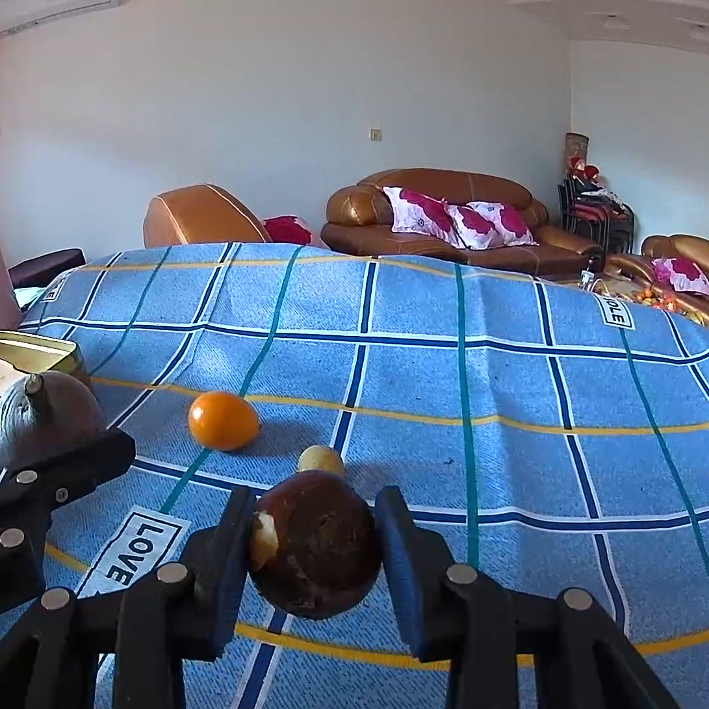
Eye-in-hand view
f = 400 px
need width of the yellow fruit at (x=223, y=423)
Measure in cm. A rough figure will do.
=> 4 cm
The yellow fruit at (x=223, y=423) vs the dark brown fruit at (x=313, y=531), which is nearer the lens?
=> the dark brown fruit
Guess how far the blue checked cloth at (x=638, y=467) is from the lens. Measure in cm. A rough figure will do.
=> 19 cm
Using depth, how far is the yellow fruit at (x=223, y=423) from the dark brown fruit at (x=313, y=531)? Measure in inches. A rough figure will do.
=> 5 in
